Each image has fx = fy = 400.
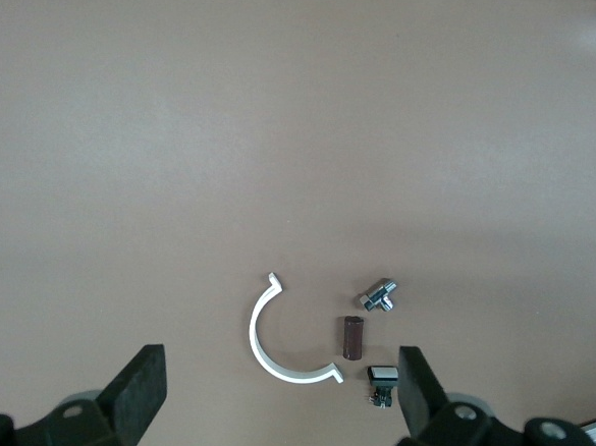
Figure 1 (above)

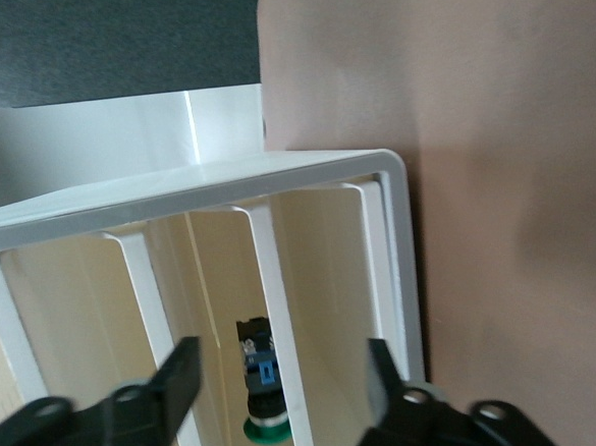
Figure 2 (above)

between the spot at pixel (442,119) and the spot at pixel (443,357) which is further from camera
The spot at pixel (443,357).
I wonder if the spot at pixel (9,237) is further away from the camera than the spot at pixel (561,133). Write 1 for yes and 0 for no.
1
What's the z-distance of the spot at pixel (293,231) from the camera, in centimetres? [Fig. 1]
60 cm.
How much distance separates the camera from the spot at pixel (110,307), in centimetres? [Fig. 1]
61 cm.
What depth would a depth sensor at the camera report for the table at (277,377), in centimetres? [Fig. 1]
60 cm.
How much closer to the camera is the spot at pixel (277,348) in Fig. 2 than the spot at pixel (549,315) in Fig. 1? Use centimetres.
40 cm.
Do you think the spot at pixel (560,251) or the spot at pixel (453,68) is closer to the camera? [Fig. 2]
The spot at pixel (560,251).
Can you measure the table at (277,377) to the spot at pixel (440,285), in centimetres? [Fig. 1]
29 cm.
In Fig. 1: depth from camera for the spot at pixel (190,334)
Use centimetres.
62 cm.
